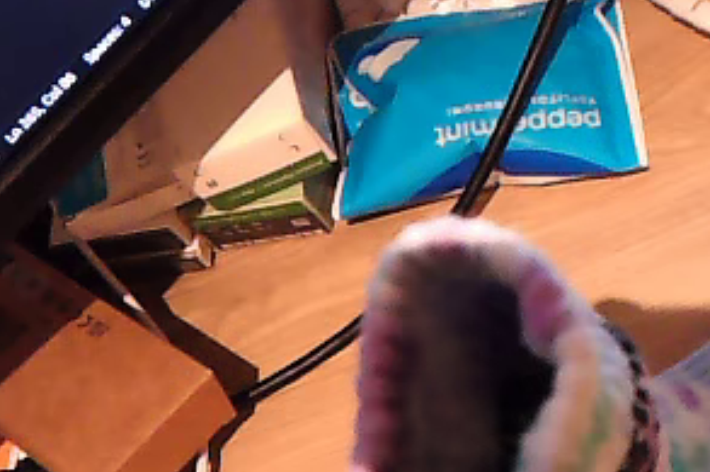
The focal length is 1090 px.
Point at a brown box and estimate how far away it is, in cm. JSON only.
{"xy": [73, 381], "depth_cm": 36.4}
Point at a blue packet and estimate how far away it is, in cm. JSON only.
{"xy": [422, 83], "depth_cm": 40.2}
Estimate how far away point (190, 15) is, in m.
0.316
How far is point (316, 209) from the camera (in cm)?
40.7
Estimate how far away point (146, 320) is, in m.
0.394
